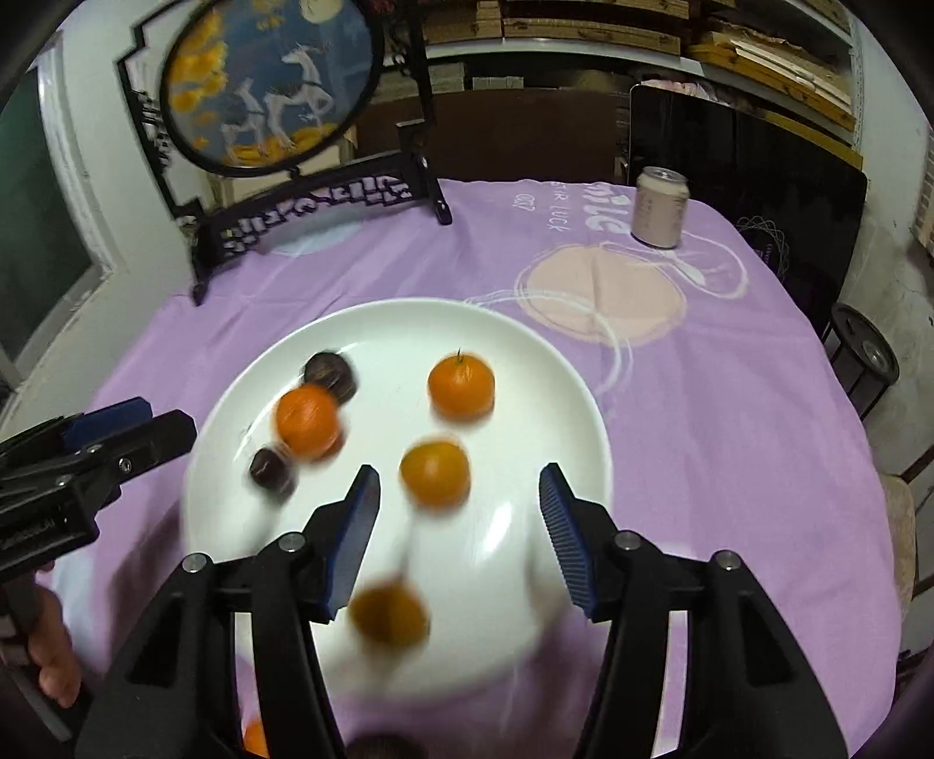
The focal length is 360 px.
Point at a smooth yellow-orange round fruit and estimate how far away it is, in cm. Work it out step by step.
Position in the image: (436, 470)
Opposite edges: (430, 441), (440, 508)
Apparent size = √((440 − 430)² + (508 − 441)²) = 68 px
True size ≈ 3.4 cm
Depth = focal length × true size ÷ apparent size = 360 × 3.4 ÷ 68 = 18.0 cm
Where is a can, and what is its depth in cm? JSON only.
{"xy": [663, 193], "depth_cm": 30.9}
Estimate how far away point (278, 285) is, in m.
0.385
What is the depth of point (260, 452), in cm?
18.8
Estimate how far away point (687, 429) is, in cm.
20.1
